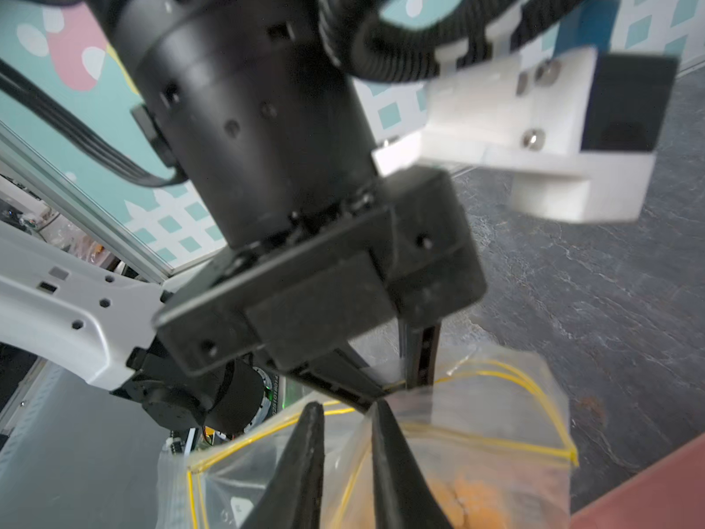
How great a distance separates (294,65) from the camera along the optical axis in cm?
6.9

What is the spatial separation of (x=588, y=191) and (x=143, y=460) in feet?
1.516

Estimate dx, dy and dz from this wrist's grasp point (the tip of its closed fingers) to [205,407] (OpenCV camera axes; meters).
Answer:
(-0.116, 0.058, 0.140)

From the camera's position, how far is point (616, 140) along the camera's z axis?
8.4 centimetres

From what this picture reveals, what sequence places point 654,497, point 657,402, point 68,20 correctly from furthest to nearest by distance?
point 68,20 → point 657,402 → point 654,497

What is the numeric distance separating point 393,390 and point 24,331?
219mm

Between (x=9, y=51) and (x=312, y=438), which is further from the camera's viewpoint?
(x=9, y=51)

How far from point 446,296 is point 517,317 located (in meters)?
0.249

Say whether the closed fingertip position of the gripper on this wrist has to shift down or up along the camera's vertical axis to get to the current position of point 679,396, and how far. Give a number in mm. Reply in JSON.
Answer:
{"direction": "down", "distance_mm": 33}

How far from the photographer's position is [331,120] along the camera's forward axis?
75mm

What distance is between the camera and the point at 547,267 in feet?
0.953

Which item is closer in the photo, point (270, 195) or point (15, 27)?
point (270, 195)

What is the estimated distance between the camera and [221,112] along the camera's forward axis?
0.066 metres

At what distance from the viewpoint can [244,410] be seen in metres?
0.285

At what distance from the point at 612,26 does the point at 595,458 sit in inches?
9.13

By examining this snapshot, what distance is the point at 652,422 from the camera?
199mm

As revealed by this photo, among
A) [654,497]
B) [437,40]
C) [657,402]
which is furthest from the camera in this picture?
[657,402]

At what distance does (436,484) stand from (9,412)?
0.758 meters

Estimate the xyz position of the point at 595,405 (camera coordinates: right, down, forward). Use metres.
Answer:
(0.173, 0.094, 0.216)

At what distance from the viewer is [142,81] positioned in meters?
0.066

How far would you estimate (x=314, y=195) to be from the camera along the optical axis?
0.244 ft

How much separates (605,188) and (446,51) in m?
0.061

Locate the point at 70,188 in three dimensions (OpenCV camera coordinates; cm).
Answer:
(-44.4, -11.2, 45.7)

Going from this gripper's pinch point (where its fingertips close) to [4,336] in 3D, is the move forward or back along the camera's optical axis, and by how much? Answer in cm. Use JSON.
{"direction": "forward", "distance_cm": 7.6}

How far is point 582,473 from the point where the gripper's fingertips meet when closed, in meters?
0.196

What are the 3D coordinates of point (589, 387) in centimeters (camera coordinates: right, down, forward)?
(17.5, 8.4, 22.3)

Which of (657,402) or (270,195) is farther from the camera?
(657,402)
